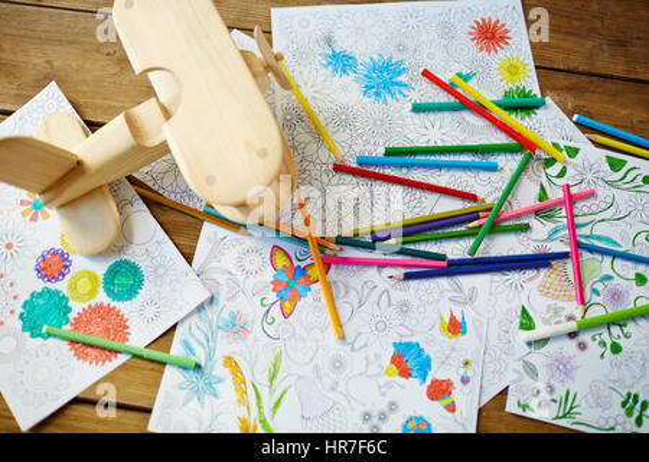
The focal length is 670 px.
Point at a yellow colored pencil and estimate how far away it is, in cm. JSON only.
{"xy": [320, 270], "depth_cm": 69.9}
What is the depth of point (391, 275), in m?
0.713
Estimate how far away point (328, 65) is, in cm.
77.8
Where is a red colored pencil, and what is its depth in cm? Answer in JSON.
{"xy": [407, 182], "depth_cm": 73.5}
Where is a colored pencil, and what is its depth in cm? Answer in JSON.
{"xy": [473, 269], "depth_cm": 71.0}
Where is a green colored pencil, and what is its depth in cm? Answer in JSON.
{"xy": [121, 348], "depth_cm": 67.6}
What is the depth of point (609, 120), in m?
0.776
